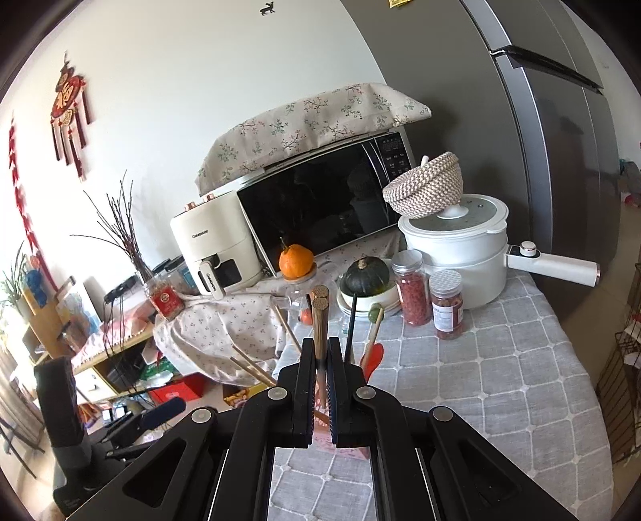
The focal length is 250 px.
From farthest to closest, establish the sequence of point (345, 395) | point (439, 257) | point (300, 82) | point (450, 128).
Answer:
point (300, 82)
point (450, 128)
point (439, 257)
point (345, 395)

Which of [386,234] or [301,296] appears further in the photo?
[386,234]

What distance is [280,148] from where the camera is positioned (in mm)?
496

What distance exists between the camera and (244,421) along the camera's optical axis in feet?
0.210

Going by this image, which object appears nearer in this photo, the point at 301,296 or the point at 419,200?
the point at 419,200

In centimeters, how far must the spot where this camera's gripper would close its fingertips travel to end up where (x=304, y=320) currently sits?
47.9

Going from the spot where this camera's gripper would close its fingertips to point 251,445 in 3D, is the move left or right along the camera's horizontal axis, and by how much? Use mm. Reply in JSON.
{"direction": "left", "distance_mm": 20}

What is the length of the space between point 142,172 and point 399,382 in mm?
1090

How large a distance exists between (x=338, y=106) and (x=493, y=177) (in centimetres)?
42.6

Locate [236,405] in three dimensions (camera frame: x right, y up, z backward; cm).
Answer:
(-29.2, -41.8, -72.6)

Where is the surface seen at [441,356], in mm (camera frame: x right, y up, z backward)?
(208, -129, -382)

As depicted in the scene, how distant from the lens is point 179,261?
75.4 cm

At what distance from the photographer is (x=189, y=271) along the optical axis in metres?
0.717

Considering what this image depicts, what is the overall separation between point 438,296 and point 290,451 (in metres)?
0.347

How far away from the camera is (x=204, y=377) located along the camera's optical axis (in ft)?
3.401

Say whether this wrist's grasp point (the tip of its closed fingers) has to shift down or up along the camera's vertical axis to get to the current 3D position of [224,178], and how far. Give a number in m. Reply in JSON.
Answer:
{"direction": "up", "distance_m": 0.264}

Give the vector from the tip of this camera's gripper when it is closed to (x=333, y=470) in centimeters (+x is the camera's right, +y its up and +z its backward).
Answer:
(1.6, -23.5, -15.0)

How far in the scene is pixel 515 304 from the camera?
38.3 centimetres

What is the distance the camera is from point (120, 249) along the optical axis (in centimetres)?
81.9

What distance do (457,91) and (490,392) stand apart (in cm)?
67.4

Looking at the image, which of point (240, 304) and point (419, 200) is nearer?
point (419, 200)

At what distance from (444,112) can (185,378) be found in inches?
53.85

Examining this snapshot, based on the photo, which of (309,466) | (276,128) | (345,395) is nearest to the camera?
(345,395)

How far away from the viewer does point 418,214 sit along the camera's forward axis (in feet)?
1.386

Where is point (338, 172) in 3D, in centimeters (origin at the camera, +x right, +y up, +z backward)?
(3.9, 26.7, -55.9)

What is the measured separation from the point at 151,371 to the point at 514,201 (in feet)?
4.388

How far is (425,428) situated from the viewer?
0.064 metres
